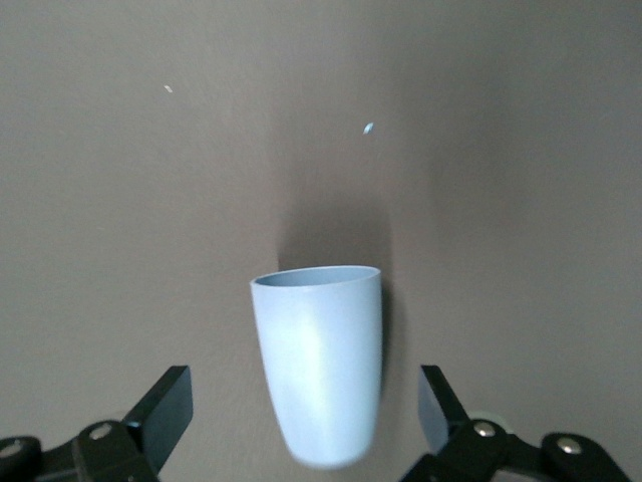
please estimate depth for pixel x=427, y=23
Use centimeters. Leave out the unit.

27.5

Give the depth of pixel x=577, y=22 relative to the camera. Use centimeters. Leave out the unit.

27.0

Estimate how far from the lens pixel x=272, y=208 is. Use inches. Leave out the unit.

10.8

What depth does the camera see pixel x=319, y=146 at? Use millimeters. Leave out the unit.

275

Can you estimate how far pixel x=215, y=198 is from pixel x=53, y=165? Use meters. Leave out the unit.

0.126

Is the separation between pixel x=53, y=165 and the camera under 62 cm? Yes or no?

Yes

